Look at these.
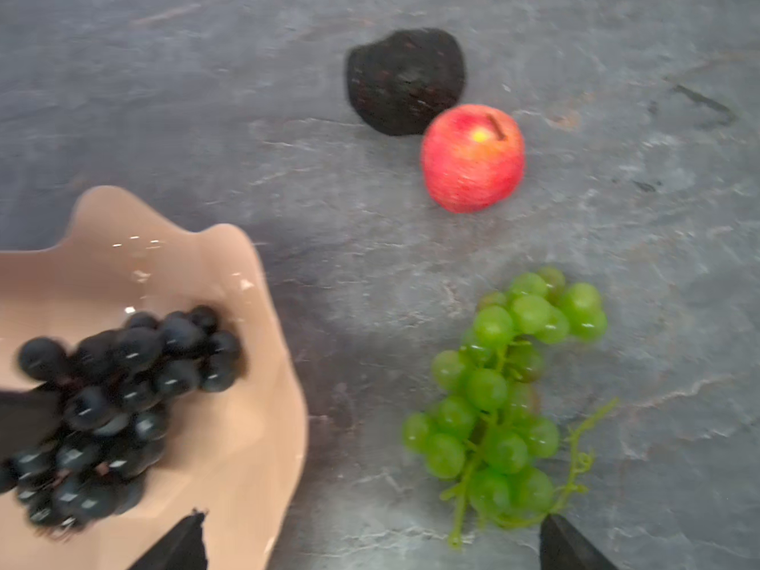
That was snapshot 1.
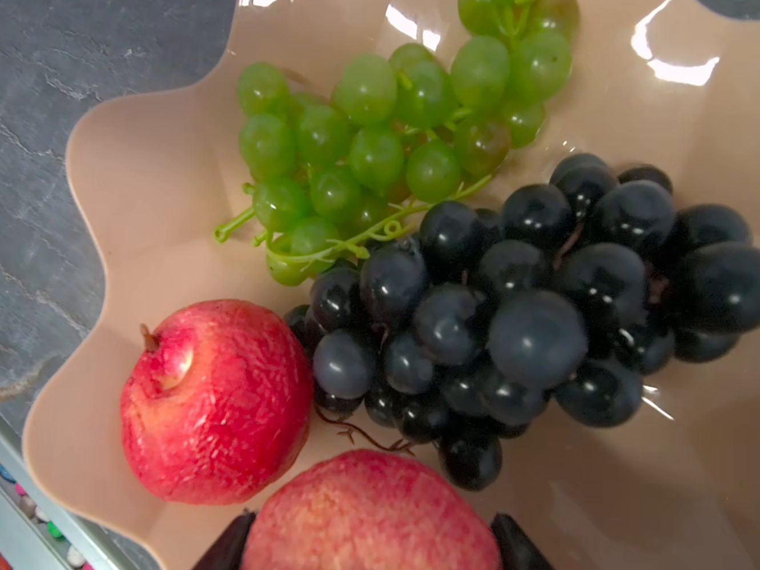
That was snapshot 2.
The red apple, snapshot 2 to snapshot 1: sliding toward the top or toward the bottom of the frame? toward the top
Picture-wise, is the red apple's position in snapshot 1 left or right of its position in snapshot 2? right
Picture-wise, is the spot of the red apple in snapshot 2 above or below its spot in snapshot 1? below
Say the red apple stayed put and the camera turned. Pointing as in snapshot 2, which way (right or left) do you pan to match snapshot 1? left
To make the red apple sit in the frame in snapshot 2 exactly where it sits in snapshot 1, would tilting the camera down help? yes
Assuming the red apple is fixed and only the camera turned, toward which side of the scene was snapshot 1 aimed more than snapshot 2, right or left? left
